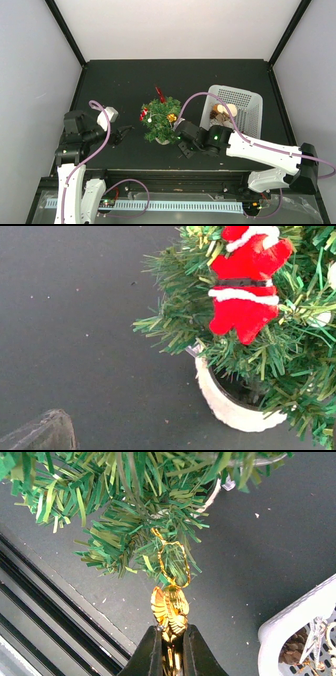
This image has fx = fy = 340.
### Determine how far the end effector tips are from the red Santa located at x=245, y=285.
70 mm in a straight line.

